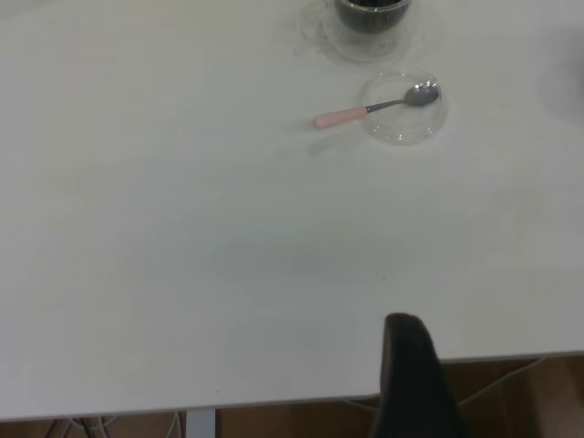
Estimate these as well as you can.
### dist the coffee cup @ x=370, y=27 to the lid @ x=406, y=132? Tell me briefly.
Best guess: 10.7 centimeters.

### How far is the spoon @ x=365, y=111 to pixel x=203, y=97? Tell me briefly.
It's about 16.5 centimeters.

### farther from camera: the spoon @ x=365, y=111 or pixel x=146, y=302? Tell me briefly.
It would be the spoon @ x=365, y=111.

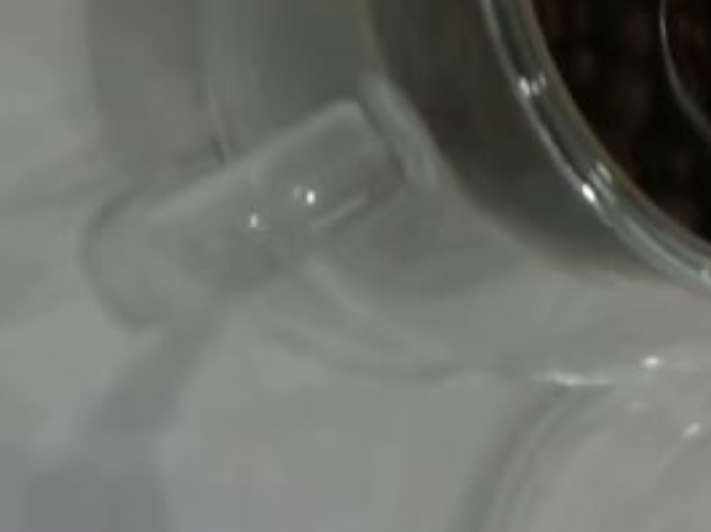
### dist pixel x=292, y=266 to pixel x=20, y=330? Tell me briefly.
Best guess: 4.3 centimeters.

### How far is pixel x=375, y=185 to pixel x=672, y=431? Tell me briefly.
It's about 8.4 centimeters.

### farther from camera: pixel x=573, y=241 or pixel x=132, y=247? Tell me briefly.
It would be pixel x=132, y=247.

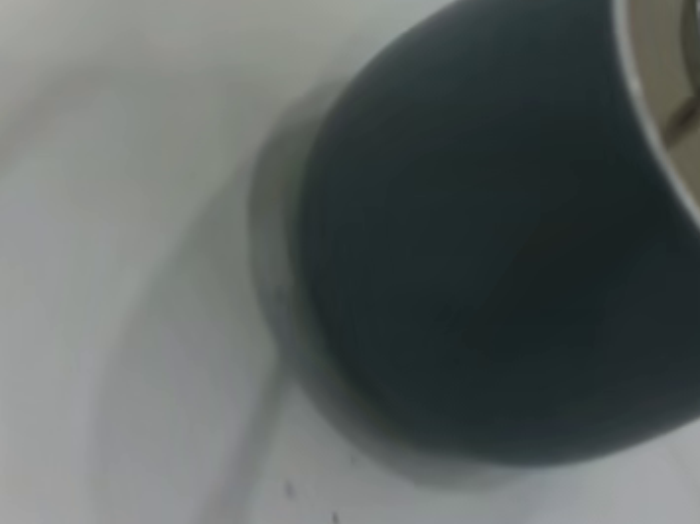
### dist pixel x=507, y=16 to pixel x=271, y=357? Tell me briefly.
Best guess: 7.8 centimeters.

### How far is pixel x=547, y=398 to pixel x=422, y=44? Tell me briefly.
It's about 6.7 centimeters.

